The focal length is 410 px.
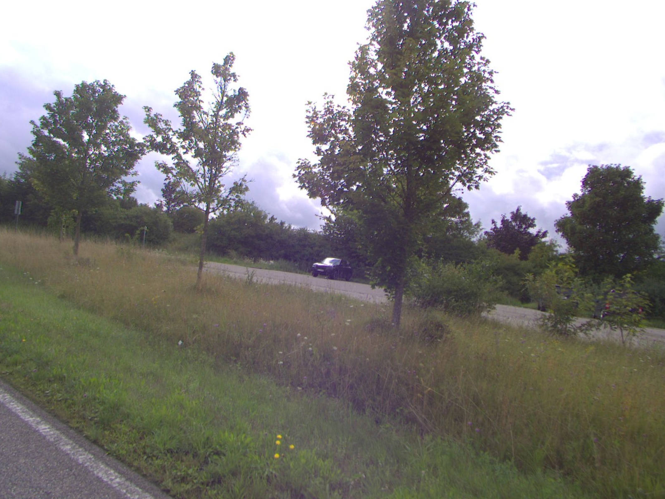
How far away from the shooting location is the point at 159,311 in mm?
8351

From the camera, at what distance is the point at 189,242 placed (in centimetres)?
4206

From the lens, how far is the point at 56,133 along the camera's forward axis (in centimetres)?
1604

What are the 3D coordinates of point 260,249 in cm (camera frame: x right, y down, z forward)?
(-716, 1, 4040)

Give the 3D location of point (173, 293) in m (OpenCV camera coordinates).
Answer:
(-4.23, 1.13, 10.69)

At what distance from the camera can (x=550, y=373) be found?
24.0 ft

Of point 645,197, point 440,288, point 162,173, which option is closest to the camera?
point 162,173

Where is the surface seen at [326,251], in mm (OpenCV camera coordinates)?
(-561, 219, 37864)

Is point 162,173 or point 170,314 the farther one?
point 162,173

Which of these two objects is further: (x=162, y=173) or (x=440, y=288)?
(x=440, y=288)

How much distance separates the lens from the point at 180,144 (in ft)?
35.3

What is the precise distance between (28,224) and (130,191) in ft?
112

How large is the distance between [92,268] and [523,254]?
41.1 m

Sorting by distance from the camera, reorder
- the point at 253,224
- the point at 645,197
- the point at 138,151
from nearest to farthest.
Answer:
1. the point at 138,151
2. the point at 645,197
3. the point at 253,224

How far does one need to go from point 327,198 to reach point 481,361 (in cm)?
394

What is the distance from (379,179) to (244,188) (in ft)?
16.1

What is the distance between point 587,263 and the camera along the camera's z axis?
32.0m

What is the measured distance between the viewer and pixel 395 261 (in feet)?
28.2

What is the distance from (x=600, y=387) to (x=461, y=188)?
4.08 meters

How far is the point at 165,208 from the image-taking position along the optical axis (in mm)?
50217

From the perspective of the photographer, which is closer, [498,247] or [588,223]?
[588,223]

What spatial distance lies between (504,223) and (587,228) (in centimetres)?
1106

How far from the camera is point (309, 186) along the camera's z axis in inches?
328
